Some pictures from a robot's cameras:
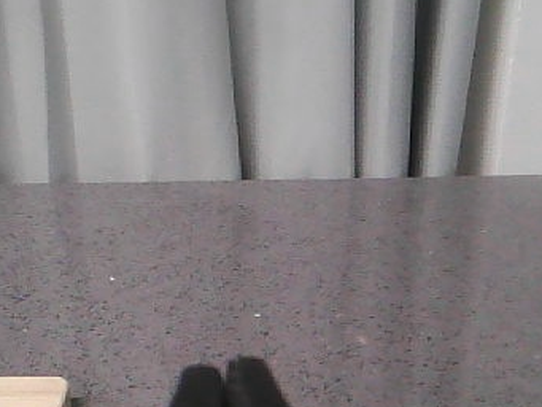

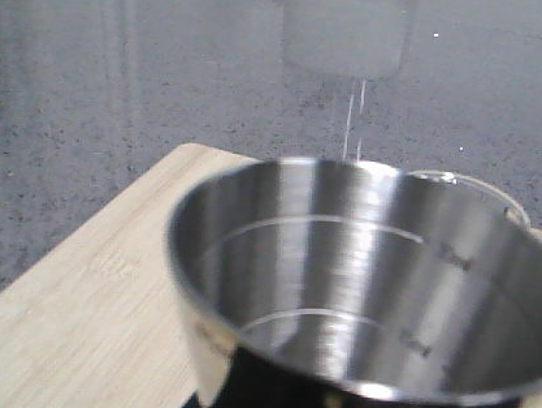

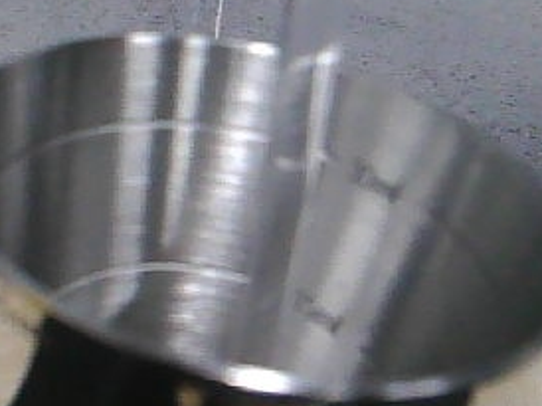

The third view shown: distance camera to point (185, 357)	55 mm
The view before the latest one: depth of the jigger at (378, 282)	100 mm
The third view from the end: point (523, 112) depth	738 mm
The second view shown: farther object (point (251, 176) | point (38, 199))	point (38, 199)
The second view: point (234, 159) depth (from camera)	358 mm
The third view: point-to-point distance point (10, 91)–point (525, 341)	45 mm
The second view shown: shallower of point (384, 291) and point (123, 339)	point (384, 291)
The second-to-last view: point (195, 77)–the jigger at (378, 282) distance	427 mm
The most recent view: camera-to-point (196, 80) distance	91 mm
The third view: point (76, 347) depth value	58 mm
